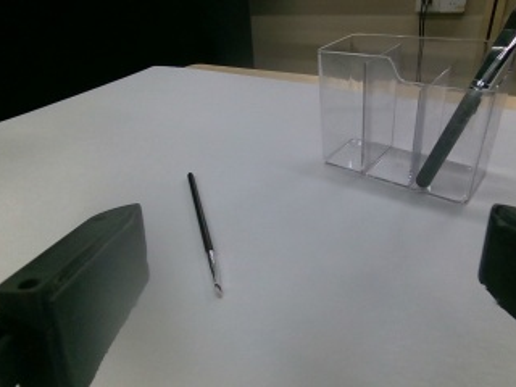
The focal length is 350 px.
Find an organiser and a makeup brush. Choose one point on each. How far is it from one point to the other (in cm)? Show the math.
Organiser: pixel (394, 78), depth: about 23.7 cm
Makeup brush: pixel (494, 62), depth: about 23.0 cm
Gap in the image plane: about 6.5 cm
Depth gap = 23.7 - 23.0 = 0.7 cm
Straight-line distance = sqrt(gap in the image plane^2 + depth gap^2) = sqrt(6.5^2 + 0.7^2) = 6.5 cm
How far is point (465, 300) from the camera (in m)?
0.188
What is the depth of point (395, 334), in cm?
17.6
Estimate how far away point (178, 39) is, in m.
1.104
